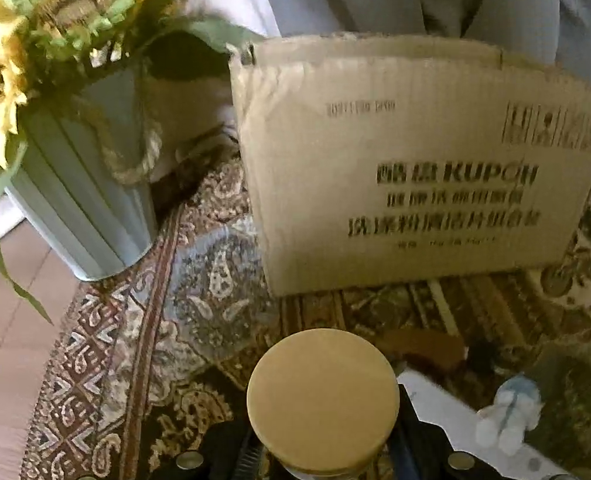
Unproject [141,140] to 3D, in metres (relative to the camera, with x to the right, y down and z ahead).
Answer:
(-0.118, -0.080, 0.252)

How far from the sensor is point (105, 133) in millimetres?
215

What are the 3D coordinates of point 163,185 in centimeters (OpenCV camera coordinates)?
(-14.4, -6.3, 37.3)

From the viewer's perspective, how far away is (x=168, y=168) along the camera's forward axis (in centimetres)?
39.1

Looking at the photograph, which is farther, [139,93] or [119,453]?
[139,93]

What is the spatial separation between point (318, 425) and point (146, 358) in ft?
0.56

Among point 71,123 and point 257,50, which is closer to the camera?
point 71,123

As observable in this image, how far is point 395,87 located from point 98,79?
17.8 cm

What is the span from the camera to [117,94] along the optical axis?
21.2 cm

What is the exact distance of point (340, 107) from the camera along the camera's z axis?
6.20 inches

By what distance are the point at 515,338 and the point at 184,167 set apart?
35.6cm

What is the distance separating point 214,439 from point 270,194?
0.422 ft

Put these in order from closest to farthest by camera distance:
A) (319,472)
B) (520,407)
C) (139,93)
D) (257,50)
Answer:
(319,472)
(520,407)
(139,93)
(257,50)

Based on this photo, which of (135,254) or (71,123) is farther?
(135,254)

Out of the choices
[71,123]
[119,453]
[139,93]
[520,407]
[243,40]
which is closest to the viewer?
[520,407]

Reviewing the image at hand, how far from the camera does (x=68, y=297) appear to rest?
271 millimetres

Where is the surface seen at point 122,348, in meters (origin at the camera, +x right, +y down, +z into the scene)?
(-0.122, 0.070, 0.221)

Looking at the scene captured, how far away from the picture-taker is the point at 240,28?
0.29 meters

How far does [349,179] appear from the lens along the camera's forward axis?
0.18 meters

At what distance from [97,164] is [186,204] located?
13.7cm

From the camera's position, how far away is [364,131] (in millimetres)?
165

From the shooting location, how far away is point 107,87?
200 millimetres

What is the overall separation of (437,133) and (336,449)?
0.15 metres
